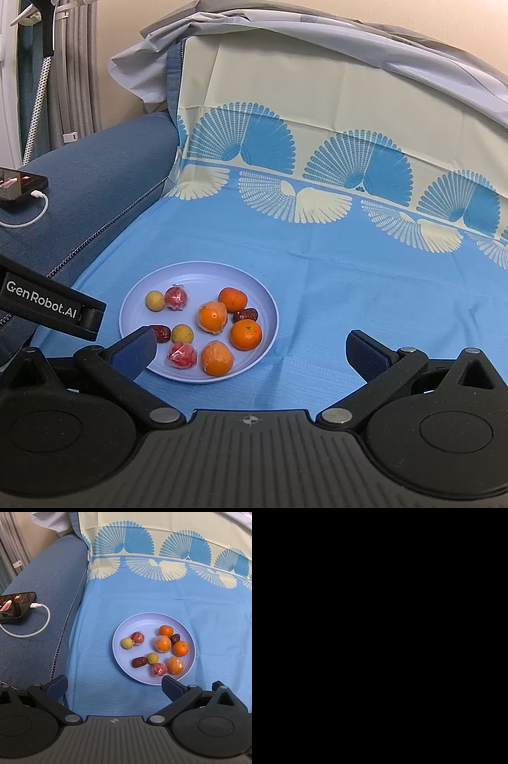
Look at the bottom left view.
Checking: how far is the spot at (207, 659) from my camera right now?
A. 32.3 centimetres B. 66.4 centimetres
A. 32.3 centimetres
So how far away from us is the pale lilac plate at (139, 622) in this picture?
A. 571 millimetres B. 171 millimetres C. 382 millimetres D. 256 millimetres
C. 382 millimetres
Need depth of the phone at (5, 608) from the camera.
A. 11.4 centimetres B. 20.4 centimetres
B. 20.4 centimetres
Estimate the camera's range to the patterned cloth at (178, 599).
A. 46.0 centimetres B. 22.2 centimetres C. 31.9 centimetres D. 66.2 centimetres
A. 46.0 centimetres
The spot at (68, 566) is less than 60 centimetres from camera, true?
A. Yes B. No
A. Yes
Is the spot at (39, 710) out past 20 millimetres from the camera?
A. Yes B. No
A. Yes
